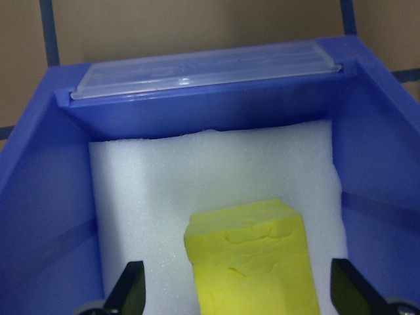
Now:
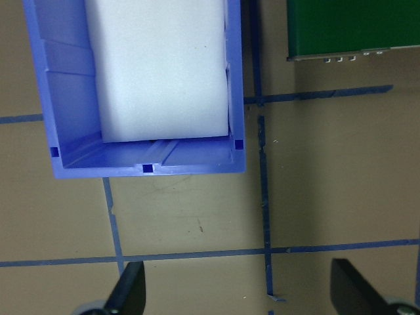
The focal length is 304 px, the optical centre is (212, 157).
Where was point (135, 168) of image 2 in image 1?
out of view
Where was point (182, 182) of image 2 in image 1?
out of view
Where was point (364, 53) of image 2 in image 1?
out of view
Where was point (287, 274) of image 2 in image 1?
out of view
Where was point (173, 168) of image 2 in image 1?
out of view
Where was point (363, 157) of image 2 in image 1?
out of view
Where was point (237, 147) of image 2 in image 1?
out of view
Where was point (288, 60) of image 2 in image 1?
out of view
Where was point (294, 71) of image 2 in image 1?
out of view
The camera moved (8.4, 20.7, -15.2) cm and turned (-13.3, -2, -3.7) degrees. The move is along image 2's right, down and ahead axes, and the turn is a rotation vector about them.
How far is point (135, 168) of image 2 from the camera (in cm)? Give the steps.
Match in image 1: out of view, so can't triangulate
Estimated depth: about 31.6 cm
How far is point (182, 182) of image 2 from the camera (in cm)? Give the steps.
Match in image 1: out of view, so can't triangulate
Estimated depth: about 46.5 cm
